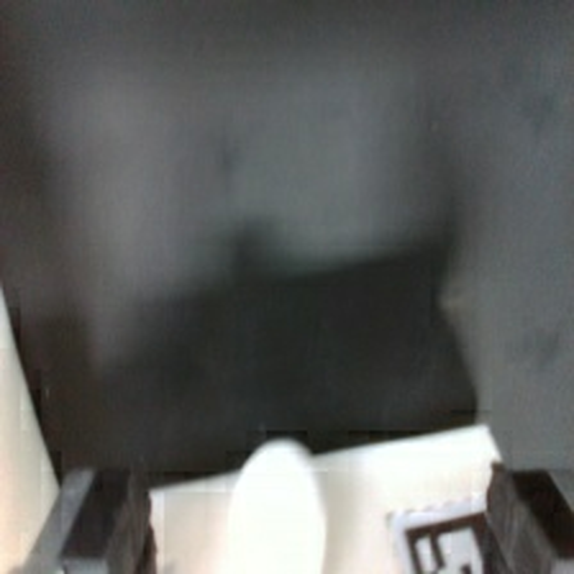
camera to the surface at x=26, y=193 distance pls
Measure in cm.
Roughly 8.3 centimetres.
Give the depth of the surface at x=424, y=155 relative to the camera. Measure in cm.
Depth: 8.7 centimetres.
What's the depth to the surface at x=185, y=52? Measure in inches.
3.0 inches or so.
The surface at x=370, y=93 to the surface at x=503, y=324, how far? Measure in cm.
Around 5.0 centimetres, point to point.
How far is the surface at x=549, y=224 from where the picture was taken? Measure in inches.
It's 3.7 inches away.
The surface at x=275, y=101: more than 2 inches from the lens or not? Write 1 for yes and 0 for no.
1
